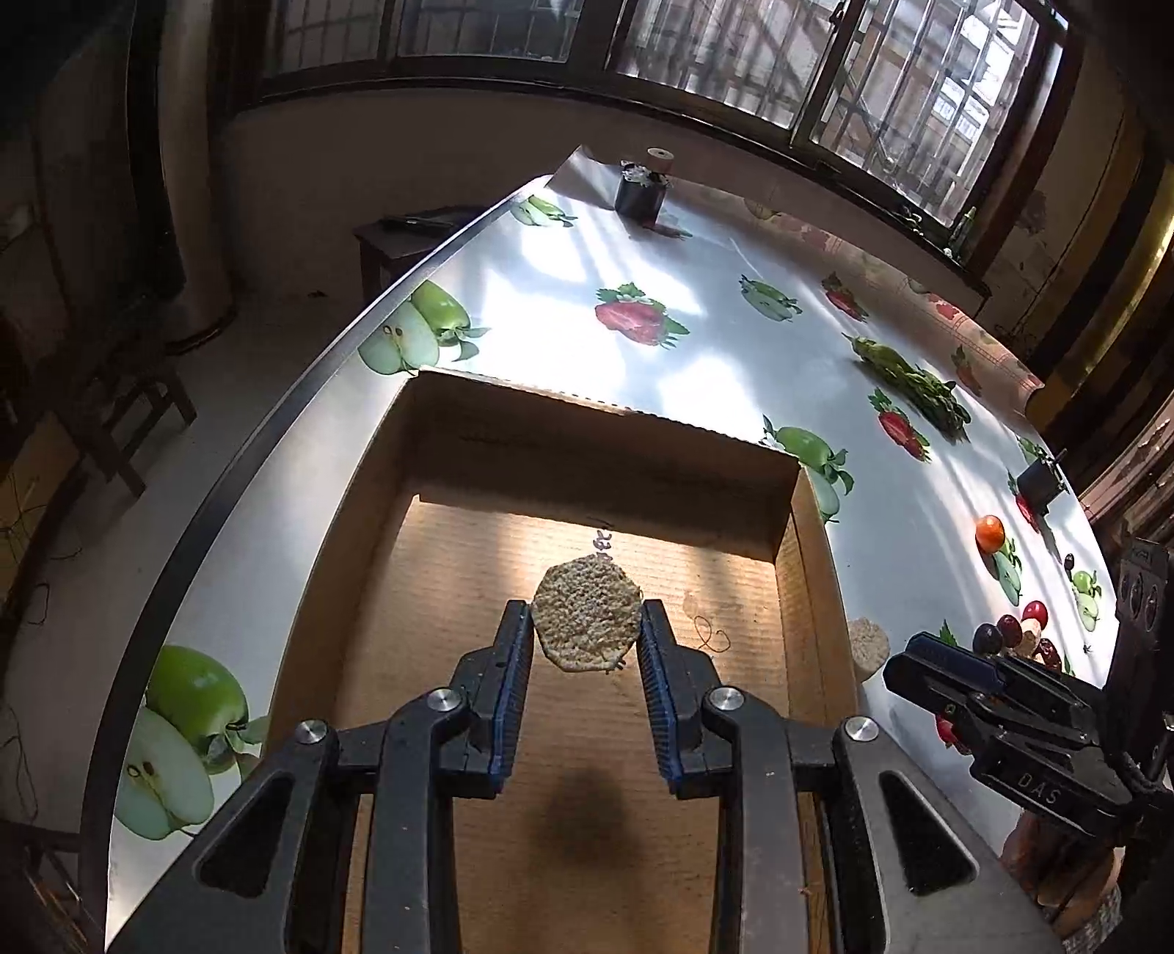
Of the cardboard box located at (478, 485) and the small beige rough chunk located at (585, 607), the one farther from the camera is the cardboard box.
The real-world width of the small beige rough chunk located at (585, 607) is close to 2.9 cm.
